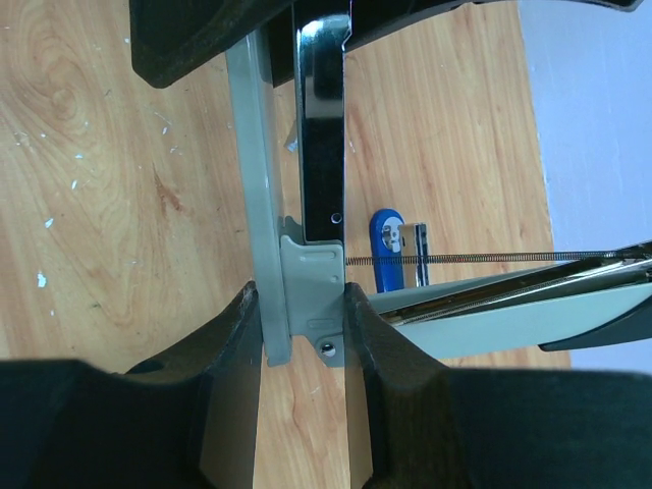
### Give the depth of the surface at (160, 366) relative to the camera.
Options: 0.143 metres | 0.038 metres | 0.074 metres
0.074 metres

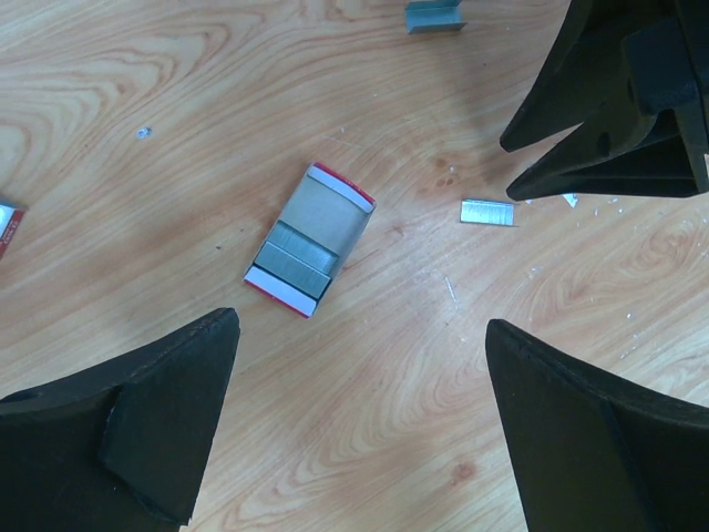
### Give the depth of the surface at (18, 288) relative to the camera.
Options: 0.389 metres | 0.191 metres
0.191 metres

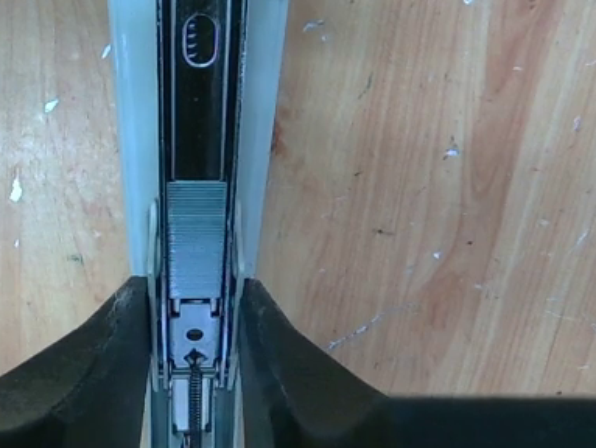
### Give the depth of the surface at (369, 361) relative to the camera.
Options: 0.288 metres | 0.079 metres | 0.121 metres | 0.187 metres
0.187 metres

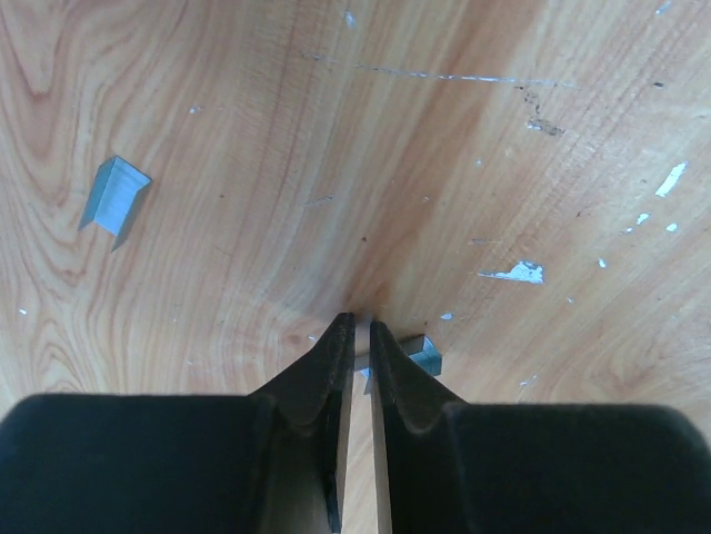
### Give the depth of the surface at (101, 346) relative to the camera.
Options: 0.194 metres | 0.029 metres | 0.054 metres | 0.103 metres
0.194 metres

